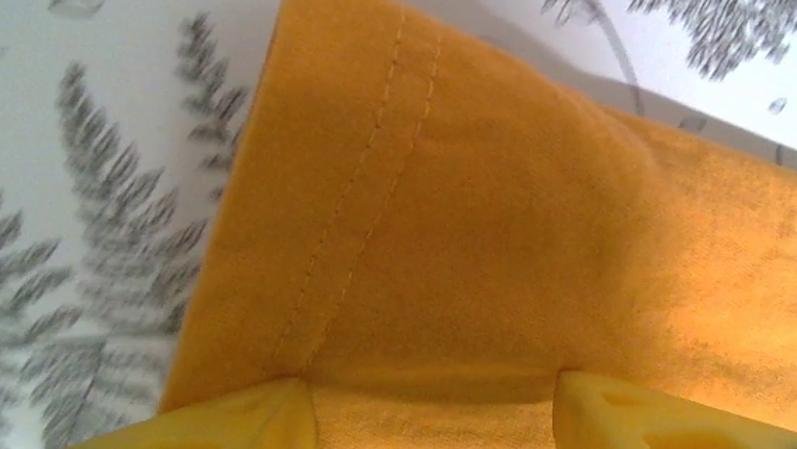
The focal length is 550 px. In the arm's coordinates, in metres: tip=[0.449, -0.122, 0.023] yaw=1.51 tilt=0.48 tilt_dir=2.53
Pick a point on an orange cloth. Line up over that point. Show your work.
Orange cloth: at (446, 231)
Spot straight below the gripper: (426, 390)
Error right in the image ~ 0.002 m
Error up in the image ~ 0.028 m
Image right, in the arm's axes = (cos(yaw), sin(yaw)) = (cos(1.51), sin(1.51)) = (0.061, 0.998)
Image up, in the arm's axes = (-sin(yaw), cos(yaw)) = (-0.998, 0.061)
Move = error right * image right + error up * image up = 0.002 * (0.061, 0.998) + 0.028 * (-0.998, 0.061) = (-0.028, 0.004) m
Goal = tip + move = (0.449, -0.122) + (-0.028, 0.004) = (0.421, -0.118) m
Length of the move = sqrt((-0.028)**2 + 0.004**2) = 0.028 m
Lined up already (within 0.02 m)? 0.028 >= 0.02, so no
